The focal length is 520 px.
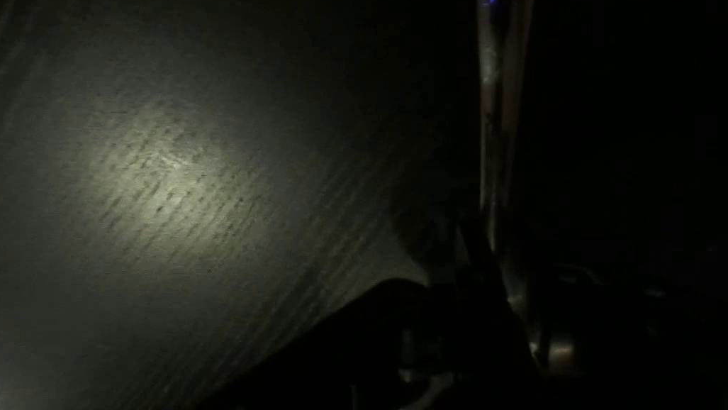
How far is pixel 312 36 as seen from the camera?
195 mm

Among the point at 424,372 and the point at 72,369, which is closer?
the point at 424,372

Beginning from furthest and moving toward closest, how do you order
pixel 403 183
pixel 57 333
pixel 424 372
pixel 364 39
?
pixel 57 333 > pixel 403 183 > pixel 364 39 > pixel 424 372

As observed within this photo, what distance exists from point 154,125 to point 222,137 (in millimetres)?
27

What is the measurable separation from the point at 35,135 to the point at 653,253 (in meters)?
0.265

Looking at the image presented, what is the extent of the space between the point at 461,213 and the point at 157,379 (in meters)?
0.173

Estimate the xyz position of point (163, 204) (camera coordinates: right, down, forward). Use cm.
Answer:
(-8.5, 0.0, 22.9)

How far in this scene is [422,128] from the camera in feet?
0.680

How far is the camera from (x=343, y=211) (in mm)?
225

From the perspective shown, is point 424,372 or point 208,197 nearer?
point 424,372

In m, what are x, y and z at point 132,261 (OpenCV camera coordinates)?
(-0.103, 0.025, 0.241)

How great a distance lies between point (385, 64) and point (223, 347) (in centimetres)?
15.6

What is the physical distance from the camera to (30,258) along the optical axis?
24.4 centimetres

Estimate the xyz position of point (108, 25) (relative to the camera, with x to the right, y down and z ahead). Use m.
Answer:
(-0.094, -0.067, 0.199)

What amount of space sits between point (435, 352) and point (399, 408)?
0.015m

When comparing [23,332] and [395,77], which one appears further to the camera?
[23,332]

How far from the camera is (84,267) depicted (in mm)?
244

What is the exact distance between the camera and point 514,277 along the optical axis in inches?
6.11

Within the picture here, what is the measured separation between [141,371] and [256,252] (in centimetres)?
9.2

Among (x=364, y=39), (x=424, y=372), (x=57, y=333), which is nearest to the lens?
(x=424, y=372)

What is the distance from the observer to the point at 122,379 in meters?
0.270

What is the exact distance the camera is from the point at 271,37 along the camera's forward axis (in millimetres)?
197

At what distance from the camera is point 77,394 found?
27.5cm
